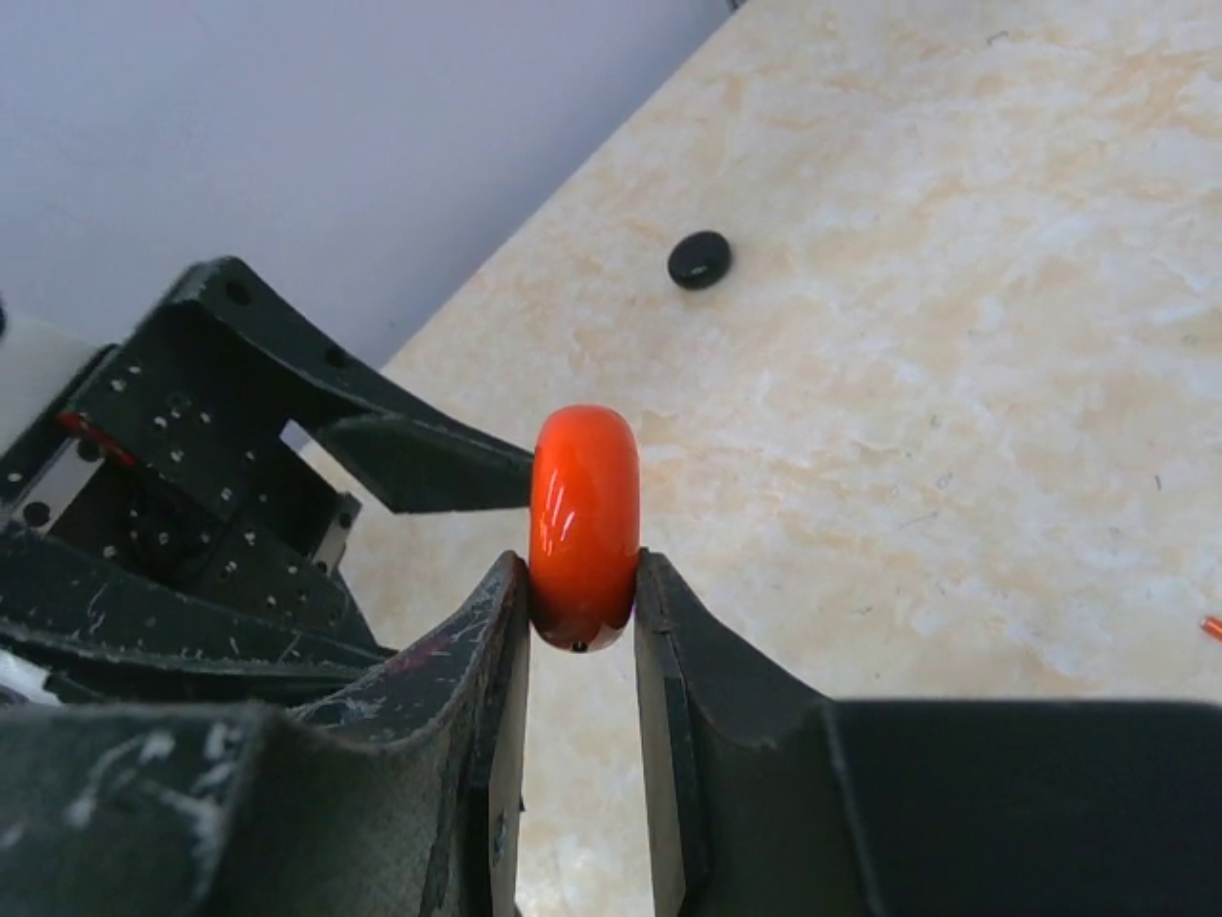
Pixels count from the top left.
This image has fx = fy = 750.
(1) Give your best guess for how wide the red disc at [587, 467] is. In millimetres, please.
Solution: 19mm
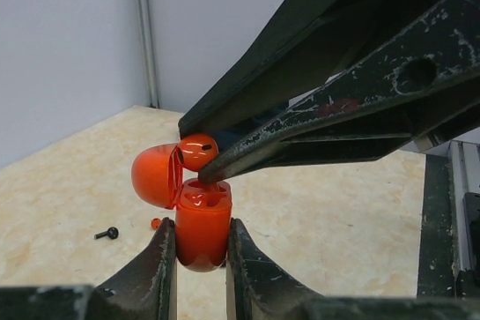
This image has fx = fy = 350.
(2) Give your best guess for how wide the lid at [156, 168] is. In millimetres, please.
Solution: 19mm
